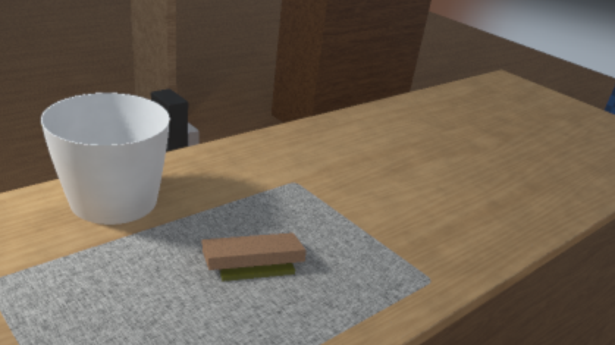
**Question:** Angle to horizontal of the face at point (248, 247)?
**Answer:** 11 degrees

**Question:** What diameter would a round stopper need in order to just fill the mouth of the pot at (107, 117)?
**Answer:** 0.20 meters

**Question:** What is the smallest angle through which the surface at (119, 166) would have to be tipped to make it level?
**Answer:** 83 degrees

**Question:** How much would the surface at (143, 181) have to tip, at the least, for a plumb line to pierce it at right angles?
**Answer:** 80 degrees

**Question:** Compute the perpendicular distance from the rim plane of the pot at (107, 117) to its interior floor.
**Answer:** 0.16 meters

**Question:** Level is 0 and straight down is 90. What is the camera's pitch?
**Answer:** 29 degrees

